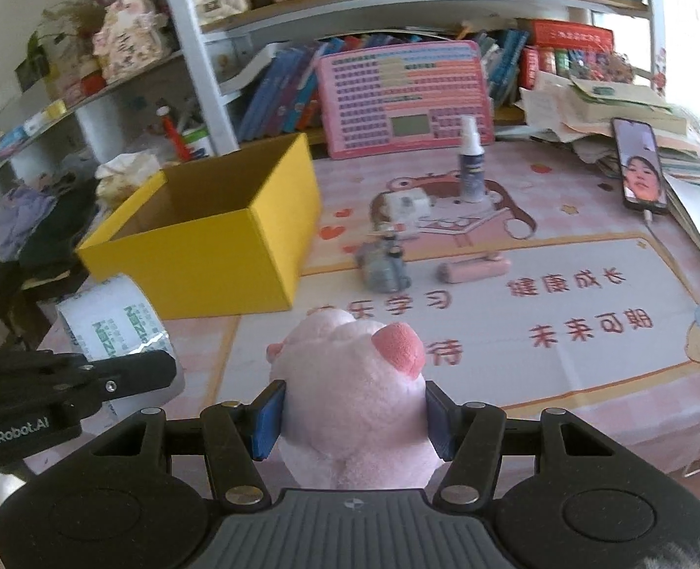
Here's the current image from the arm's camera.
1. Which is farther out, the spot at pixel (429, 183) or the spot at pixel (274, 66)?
spot at pixel (274, 66)
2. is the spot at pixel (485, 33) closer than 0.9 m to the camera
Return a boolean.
true
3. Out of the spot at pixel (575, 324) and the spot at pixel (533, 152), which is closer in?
spot at pixel (575, 324)
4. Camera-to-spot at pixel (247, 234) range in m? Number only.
0.305
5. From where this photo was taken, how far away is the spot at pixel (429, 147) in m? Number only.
0.641
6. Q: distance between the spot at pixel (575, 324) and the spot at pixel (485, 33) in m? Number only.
0.633
